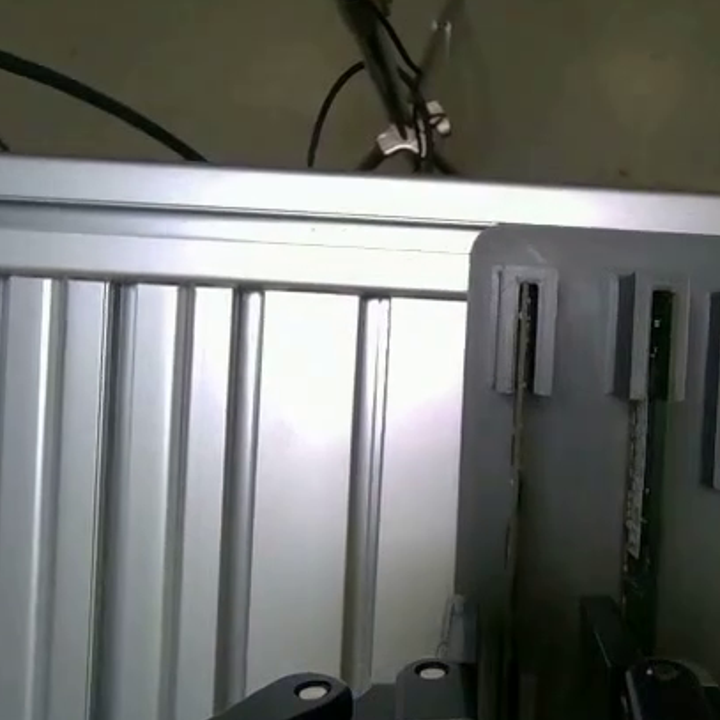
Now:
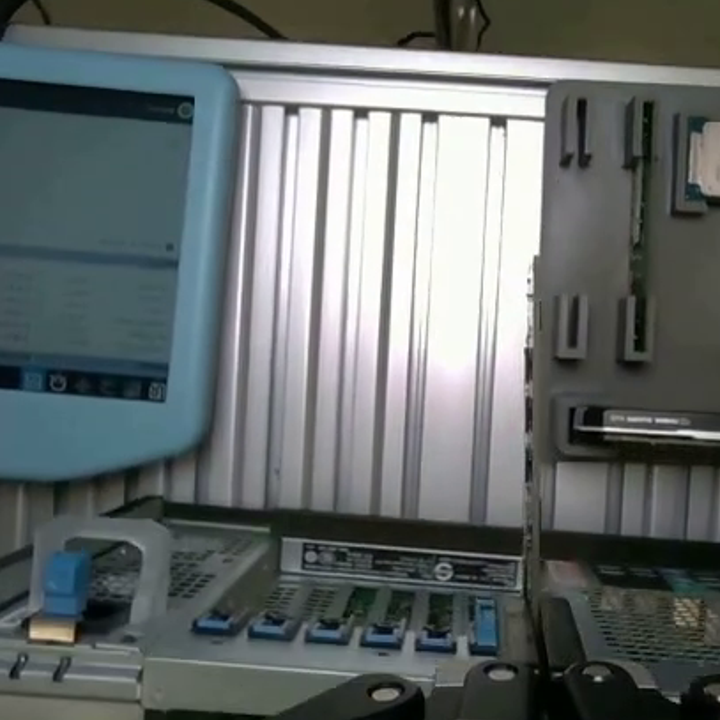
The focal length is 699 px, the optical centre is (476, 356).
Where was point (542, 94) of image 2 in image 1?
[461, 250]
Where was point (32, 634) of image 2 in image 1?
out of view
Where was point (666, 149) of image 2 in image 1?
[695, 364]
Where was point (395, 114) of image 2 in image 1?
[184, 287]
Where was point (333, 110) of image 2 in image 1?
[72, 281]
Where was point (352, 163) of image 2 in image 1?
[108, 380]
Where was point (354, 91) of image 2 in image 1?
[109, 245]
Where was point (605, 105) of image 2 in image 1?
[581, 281]
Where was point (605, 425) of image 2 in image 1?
out of view
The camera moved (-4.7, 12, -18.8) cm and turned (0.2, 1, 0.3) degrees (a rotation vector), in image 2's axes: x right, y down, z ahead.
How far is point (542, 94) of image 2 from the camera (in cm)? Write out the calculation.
Match in image 1: (461, 250)
Lens distortion: small
Corrected for the turn = (461, 250) rotated by (-0.2, -1, -0.3) degrees = (448, 253)
Shift in y = 253 - 94 = 159 px
Pixels from centre = 253 - 356 = -103 px
Depth = (focal length × move down - pixels from centre × move ahead) / shift = (699 × 12 - (-103) × (-18.8)) / 159 = (8388 - 1936.4) / 159 = 6451.6 / 159 = 40.6 cm
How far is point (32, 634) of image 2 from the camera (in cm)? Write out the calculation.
Match in image 1: out of view, so can't triangulate
Depth by eye ≈ 23.6 cm
